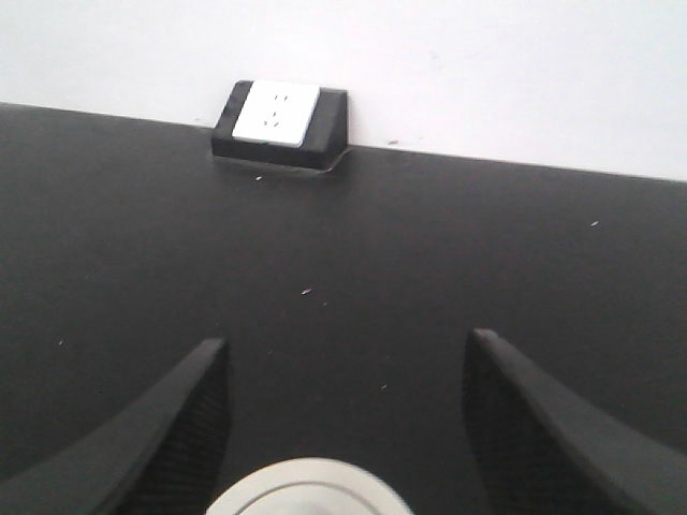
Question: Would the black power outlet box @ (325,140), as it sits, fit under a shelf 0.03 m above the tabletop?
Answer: no

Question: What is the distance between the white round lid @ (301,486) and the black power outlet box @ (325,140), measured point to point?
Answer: 0.472 m

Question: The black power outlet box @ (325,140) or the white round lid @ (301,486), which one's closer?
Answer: the white round lid

